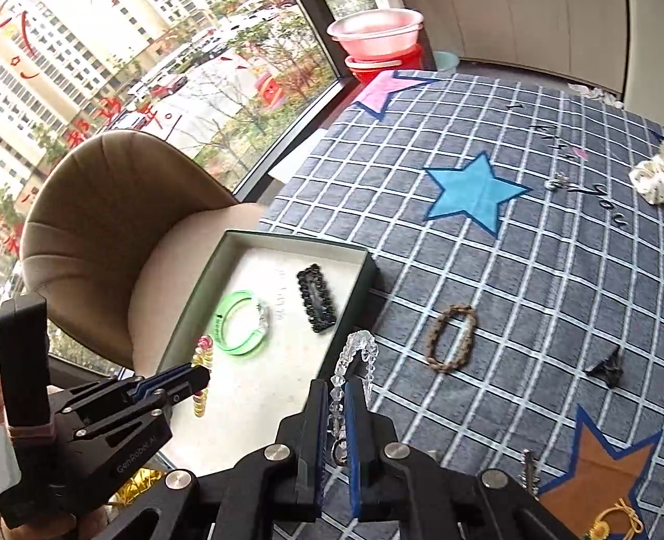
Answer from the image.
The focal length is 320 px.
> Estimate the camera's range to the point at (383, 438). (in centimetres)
8.1 centimetres
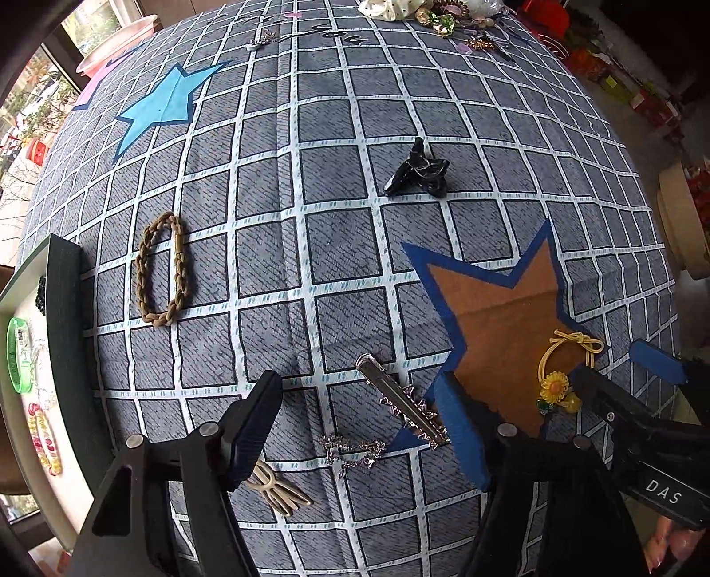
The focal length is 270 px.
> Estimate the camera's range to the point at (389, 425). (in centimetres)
12.4 centimetres
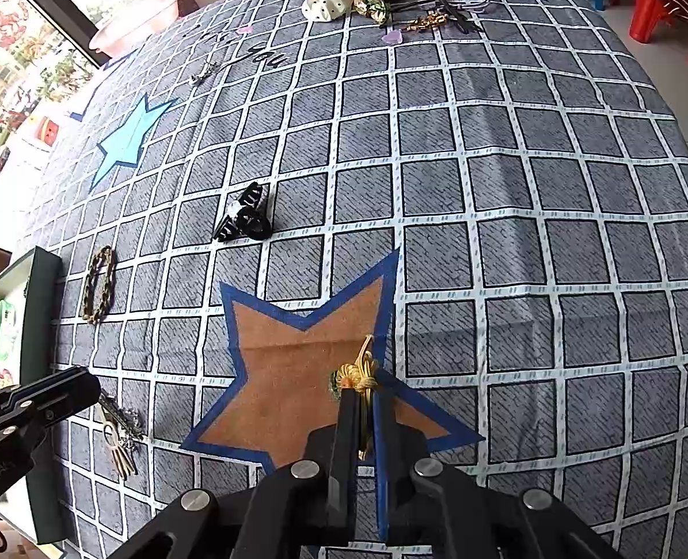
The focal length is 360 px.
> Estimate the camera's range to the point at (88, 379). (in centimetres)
15.1 centimetres
